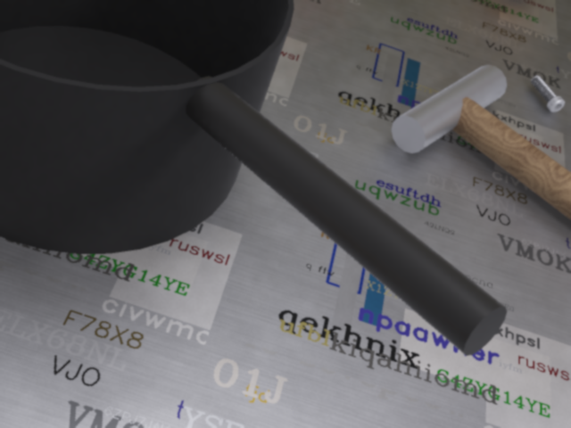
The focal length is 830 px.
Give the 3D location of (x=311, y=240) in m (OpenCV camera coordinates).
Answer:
(0.015, 0.015, 0.485)

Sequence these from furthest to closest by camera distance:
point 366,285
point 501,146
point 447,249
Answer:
point 501,146 > point 447,249 > point 366,285

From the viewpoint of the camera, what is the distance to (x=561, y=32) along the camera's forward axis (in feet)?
2.402

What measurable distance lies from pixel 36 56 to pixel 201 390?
25.0cm

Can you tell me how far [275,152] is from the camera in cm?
34.2

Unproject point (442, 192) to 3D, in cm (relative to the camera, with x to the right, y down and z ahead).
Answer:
(10.3, -1.4, 54.5)

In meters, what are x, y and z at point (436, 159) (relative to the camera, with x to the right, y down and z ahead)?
(0.103, -0.037, 0.567)

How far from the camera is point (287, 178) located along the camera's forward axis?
0.335 meters

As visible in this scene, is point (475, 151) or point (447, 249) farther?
point (475, 151)

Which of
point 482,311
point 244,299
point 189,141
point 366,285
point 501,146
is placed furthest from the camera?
point 501,146

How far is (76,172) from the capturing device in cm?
38.9

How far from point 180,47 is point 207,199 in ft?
0.470

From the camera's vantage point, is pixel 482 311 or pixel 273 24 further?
pixel 273 24

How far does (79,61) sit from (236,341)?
0.223 metres

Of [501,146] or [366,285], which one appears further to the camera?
[501,146]

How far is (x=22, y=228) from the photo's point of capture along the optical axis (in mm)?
421

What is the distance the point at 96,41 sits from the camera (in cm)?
55.0

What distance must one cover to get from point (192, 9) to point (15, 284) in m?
0.216

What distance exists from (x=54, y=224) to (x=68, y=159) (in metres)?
0.048

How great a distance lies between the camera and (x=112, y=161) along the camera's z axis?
38.7cm

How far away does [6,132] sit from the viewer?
374mm

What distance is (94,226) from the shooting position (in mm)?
421
